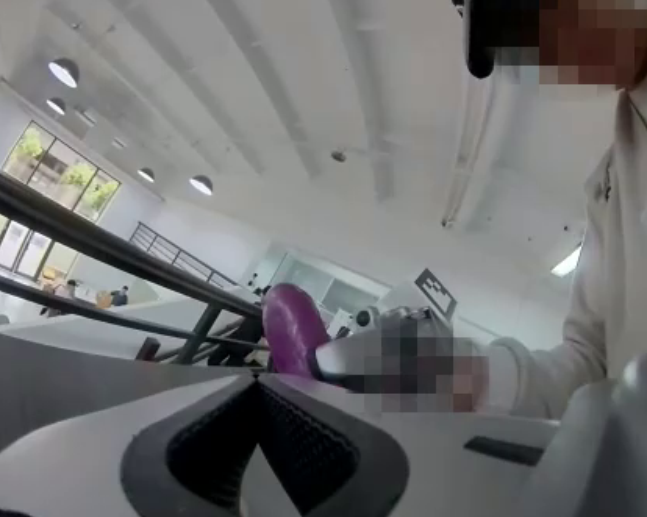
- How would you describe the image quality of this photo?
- Bright but soft, with pixelated patches
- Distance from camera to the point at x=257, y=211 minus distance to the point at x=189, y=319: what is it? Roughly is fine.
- Roughly 7 feet.
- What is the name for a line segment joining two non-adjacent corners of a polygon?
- It is called a diagonal.
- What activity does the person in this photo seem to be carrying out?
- They seem to be handling a purple eggplant with a pale handheld device.
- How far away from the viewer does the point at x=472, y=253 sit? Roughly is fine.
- It's roughly 12 feet from the lens.
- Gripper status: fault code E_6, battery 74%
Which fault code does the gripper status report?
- E_6
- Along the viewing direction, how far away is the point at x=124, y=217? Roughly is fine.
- 17 feet or so.
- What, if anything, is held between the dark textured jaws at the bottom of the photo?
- Nothing appears to be held between those jaws.
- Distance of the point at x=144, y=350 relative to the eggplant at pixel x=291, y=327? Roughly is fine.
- approx 9 feet
